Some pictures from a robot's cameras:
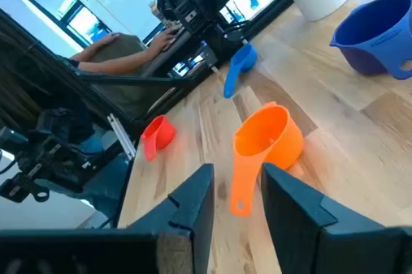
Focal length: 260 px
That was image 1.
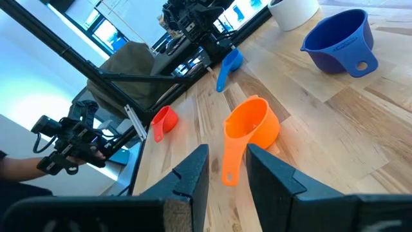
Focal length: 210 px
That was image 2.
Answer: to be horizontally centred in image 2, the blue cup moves left.
